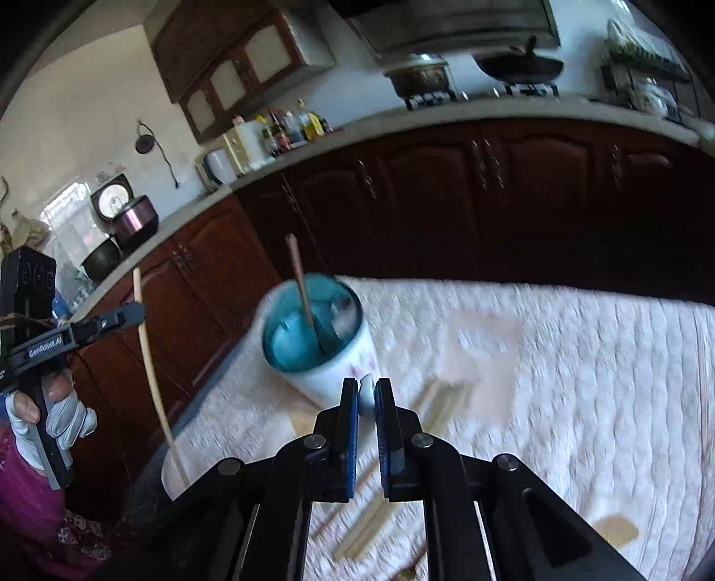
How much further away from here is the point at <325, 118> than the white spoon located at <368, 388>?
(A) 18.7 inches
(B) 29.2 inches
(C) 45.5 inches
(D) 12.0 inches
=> C
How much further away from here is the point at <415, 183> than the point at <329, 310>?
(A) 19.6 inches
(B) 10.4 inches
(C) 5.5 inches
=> A
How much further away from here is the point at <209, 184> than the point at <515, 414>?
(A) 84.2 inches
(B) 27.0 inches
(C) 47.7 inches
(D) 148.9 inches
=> C
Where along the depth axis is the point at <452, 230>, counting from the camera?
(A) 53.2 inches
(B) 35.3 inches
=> B
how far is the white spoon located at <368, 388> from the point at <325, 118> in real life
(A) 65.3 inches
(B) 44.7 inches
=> A
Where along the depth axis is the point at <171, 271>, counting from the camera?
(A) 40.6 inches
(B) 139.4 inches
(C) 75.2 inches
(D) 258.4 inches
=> A
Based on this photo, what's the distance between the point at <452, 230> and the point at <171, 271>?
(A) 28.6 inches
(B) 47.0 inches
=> B
